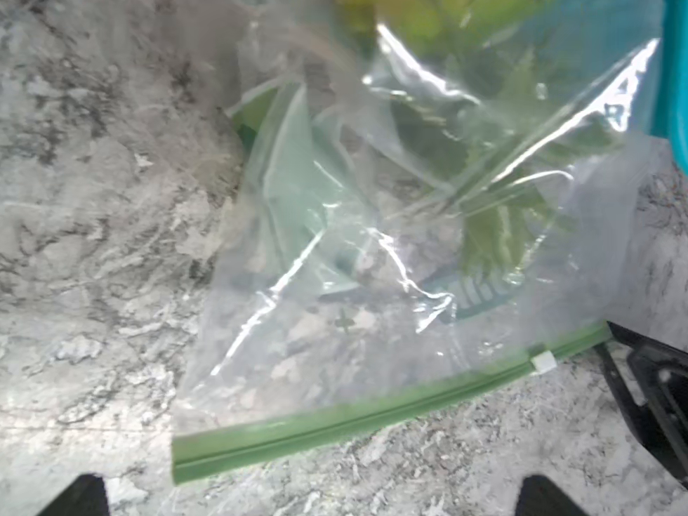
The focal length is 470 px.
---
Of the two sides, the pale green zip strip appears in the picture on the left.
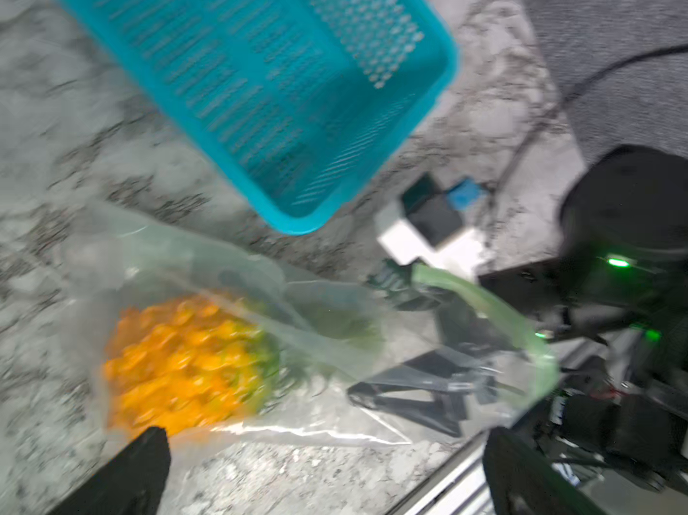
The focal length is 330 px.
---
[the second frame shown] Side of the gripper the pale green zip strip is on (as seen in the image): right
